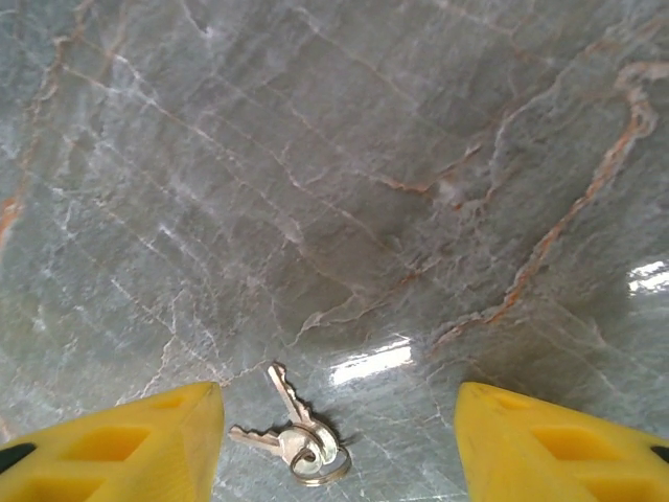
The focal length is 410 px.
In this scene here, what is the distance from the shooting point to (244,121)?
8.9 cm

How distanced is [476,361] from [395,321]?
1.9cm

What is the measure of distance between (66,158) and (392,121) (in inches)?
3.50

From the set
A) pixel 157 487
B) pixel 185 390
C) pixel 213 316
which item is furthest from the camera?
pixel 213 316

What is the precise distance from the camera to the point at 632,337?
0.077 m

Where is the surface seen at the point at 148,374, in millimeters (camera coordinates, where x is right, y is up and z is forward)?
(-58, -39, 124)

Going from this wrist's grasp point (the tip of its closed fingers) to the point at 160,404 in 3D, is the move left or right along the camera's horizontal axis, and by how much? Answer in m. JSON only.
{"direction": "left", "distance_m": 0.035}

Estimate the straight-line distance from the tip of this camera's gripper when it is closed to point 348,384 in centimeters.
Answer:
0.8

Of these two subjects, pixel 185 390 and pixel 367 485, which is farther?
pixel 367 485

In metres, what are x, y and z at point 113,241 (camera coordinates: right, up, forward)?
(-0.062, 0.002, 0.112)

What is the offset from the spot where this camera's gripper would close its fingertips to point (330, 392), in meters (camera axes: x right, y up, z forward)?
(-0.002, -0.002, 0.010)

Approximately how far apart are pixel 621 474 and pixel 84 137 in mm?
131

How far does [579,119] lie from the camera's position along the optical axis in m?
0.070

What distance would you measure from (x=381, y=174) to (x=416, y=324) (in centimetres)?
3.4

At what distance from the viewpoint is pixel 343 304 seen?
9.5 centimetres

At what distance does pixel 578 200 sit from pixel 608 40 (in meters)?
0.026

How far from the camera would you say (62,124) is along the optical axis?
0.348ft

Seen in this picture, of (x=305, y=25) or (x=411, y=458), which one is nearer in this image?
(x=305, y=25)

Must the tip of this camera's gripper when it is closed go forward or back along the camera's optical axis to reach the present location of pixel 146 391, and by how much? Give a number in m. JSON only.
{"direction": "forward", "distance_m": 0.033}

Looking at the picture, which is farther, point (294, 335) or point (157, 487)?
point (294, 335)

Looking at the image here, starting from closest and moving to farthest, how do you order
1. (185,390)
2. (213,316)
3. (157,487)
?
(157,487)
(185,390)
(213,316)

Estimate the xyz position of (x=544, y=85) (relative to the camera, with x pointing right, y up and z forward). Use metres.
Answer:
(0.035, 0.028, 0.070)

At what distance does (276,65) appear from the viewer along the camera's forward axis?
0.084m

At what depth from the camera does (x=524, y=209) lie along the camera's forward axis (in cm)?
7.7

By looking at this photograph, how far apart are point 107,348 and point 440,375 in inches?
3.99

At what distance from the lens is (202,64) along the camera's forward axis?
0.089 m

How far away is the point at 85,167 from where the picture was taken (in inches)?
4.25
